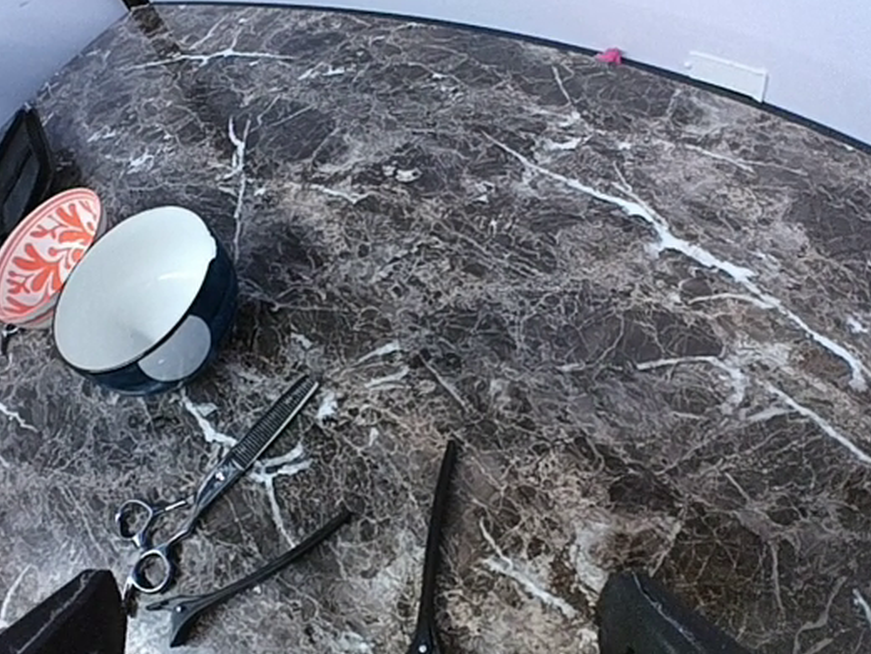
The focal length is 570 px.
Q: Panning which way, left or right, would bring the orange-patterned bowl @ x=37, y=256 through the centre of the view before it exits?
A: left
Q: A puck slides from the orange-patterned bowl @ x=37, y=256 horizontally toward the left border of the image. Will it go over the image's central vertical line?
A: no
